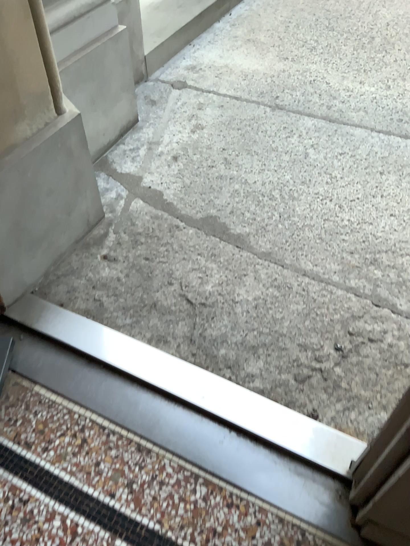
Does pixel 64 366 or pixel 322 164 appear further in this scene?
pixel 322 164

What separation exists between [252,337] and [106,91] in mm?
1309

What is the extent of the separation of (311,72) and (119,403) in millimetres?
2352

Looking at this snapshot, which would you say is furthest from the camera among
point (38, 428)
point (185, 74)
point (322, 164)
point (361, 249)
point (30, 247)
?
point (185, 74)

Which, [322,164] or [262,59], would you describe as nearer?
[322,164]

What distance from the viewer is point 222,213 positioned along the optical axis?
76.9 inches

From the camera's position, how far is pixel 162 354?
4.79 feet

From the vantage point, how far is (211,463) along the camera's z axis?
1.24m

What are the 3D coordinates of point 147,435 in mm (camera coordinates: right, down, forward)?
(-160, 474, 1288)

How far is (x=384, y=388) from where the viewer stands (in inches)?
54.1

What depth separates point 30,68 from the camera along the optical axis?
1.34 m

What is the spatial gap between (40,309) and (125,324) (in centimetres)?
30

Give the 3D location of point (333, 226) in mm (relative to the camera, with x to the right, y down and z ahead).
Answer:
(532, -170, 1885)

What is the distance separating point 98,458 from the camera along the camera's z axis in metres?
1.25

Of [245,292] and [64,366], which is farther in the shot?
[245,292]

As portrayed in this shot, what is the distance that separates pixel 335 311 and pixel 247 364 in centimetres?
38

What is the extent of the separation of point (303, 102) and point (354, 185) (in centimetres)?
76

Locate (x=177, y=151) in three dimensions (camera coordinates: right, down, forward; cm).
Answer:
(-13, -57, 226)

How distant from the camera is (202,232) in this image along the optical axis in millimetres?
1870

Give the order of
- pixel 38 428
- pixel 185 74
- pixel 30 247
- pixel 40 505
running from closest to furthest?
pixel 40 505
pixel 38 428
pixel 30 247
pixel 185 74

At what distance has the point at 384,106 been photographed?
2.52 meters

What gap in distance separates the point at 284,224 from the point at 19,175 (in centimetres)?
103

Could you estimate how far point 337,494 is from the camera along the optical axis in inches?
46.4
